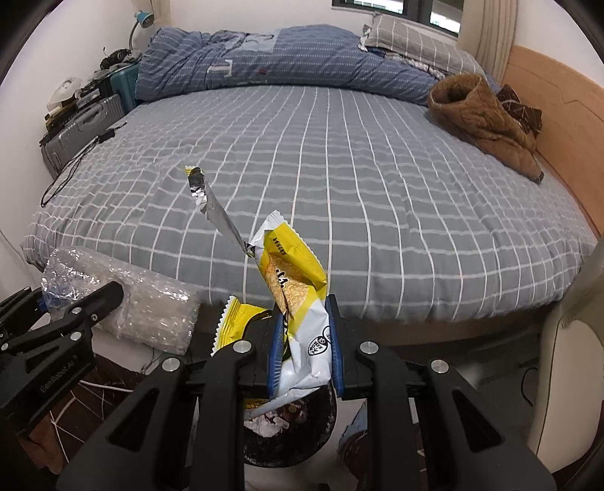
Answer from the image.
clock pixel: Not in the image
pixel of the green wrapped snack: Green wrapped snack not visible
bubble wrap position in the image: (151,310)
